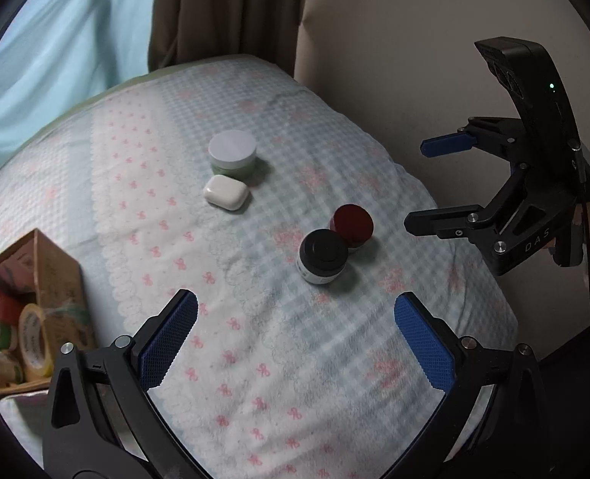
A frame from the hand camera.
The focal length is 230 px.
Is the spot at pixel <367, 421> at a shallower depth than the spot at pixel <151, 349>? no
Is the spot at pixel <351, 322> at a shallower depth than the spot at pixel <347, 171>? yes
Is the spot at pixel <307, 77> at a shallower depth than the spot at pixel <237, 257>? no
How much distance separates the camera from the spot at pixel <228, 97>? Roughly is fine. approx. 0.41 metres
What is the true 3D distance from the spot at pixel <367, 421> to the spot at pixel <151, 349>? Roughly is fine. approx. 0.25 metres
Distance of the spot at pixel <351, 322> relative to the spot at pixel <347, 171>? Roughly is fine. approx. 0.23 metres
